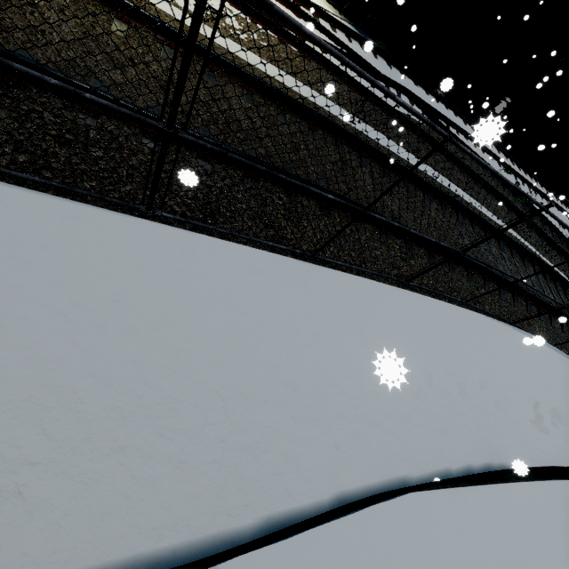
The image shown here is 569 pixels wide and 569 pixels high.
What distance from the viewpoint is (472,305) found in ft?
19.4

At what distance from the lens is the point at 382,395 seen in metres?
3.58

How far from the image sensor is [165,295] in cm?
273

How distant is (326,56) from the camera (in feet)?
24.9

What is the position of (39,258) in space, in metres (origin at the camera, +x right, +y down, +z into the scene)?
(-1.99, -0.21, 2.32)

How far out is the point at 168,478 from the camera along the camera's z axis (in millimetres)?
2193

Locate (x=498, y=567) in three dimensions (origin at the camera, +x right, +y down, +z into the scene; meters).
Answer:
(2.36, 3.13, 3.14)

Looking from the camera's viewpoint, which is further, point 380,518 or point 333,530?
point 380,518

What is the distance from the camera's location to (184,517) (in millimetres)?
2229

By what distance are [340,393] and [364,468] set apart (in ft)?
2.80

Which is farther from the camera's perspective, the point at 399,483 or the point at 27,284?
the point at 399,483

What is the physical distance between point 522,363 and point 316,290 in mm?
5459

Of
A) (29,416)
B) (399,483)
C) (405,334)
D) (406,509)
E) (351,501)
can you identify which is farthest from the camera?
(405,334)

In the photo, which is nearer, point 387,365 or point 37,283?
point 387,365

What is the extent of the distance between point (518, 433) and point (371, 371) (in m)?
3.51

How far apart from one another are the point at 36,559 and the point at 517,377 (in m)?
7.38

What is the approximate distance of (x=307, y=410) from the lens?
2.97 metres

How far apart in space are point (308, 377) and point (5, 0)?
17.4ft

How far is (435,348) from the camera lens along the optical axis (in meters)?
4.66

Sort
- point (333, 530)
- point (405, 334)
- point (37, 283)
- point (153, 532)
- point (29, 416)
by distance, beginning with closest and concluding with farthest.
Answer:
1. point (29, 416)
2. point (153, 532)
3. point (37, 283)
4. point (333, 530)
5. point (405, 334)

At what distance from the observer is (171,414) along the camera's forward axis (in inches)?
91.1

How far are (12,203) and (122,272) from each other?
39.6 inches

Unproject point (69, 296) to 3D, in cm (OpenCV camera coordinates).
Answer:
(-174, 10, 231)
